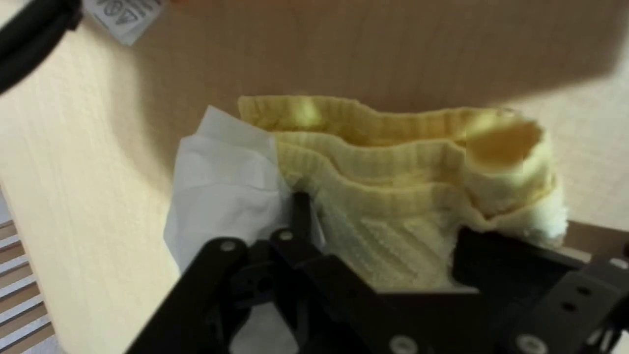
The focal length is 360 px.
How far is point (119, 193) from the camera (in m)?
0.29
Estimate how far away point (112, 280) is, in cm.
36.2
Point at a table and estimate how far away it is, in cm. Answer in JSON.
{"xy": [59, 196], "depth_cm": 34.1}
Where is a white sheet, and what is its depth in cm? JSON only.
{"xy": [220, 172], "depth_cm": 16.1}
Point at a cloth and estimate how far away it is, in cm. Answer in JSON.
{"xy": [408, 157], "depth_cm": 14.1}
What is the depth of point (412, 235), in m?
0.15
